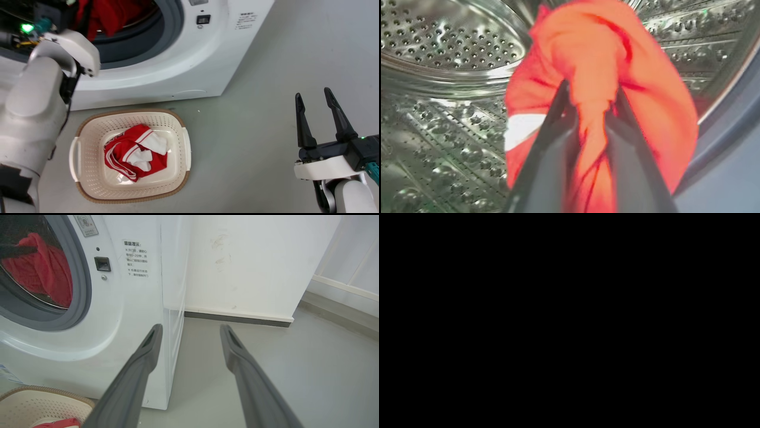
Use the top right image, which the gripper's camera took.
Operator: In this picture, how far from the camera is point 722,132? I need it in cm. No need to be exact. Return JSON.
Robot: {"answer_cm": 22}
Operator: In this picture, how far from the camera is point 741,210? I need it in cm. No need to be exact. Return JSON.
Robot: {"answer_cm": 19}
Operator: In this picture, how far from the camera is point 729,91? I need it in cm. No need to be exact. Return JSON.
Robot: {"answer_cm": 23}
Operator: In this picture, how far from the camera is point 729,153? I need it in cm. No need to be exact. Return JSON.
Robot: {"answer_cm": 21}
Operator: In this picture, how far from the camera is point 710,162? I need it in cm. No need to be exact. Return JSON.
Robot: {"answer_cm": 22}
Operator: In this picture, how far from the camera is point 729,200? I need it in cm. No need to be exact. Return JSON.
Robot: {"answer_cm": 20}
